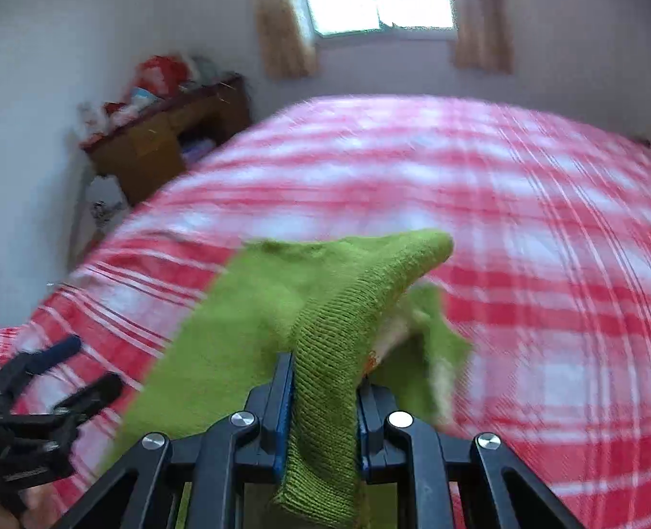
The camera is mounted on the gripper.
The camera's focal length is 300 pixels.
The segment joining the spot at (454,273) and the bed located at (555,244) has a length of 13.3 cm.
Looking through the camera, the spot at (508,95) is about 129.8 cm away.
The bed located at (555,244) lies at roughly 23.6 cm from the camera.
The picture puts the spot at (454,273) at a depth of 23.2 cm.
The camera sees the spot at (451,322) at a depth of 19.5 cm.
In the comparison between the spot at (476,124) and the spot at (125,207), the closer to the camera is the spot at (476,124).
Of the spot at (294,139) and the spot at (309,347), the one in front from the camera's view is the spot at (309,347).
